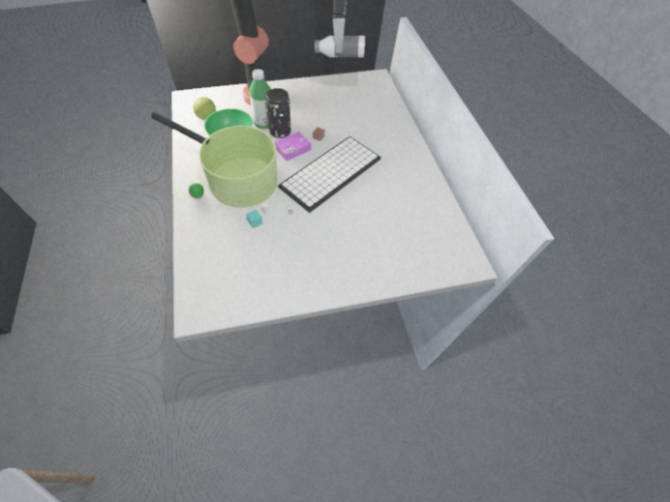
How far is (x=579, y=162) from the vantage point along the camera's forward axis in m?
2.405

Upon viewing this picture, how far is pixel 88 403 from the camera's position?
146.2 cm

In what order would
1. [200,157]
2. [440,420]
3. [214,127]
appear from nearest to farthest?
[200,157] → [214,127] → [440,420]

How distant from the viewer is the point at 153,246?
188.2 cm

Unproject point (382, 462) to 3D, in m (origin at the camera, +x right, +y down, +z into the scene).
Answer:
(0.181, 0.807, 1.434)

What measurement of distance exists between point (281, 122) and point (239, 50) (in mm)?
244

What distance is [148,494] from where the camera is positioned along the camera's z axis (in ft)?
4.325

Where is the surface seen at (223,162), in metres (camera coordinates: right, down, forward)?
(-0.331, -0.264, 1.084)

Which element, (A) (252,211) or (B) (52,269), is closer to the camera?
(A) (252,211)

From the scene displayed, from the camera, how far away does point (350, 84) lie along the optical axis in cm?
134.0

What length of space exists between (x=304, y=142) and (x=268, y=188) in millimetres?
217

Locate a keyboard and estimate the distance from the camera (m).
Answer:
[328,173], 1.075 m

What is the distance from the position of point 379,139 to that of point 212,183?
544 mm

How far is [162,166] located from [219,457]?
5.340 ft

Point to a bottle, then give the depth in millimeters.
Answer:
(258, 100), 1097 millimeters

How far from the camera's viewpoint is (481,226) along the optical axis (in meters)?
1.011

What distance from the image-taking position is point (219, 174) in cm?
106.5

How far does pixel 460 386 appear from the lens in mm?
1611

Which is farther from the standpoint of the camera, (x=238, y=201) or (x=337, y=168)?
(x=337, y=168)
